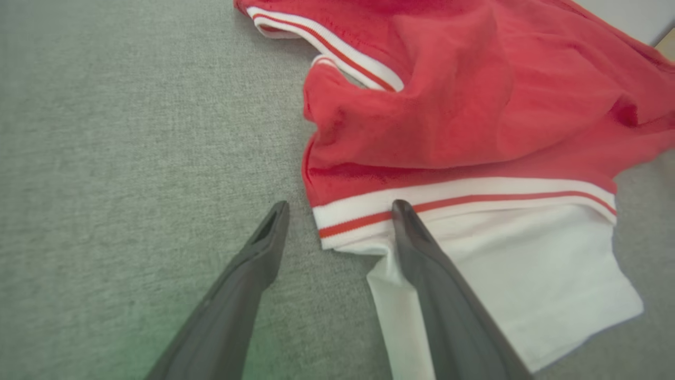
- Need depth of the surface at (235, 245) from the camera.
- 95 millimeters
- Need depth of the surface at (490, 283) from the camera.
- 105 millimeters
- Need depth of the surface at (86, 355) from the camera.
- 73 millimeters
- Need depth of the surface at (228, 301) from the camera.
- 66 millimeters
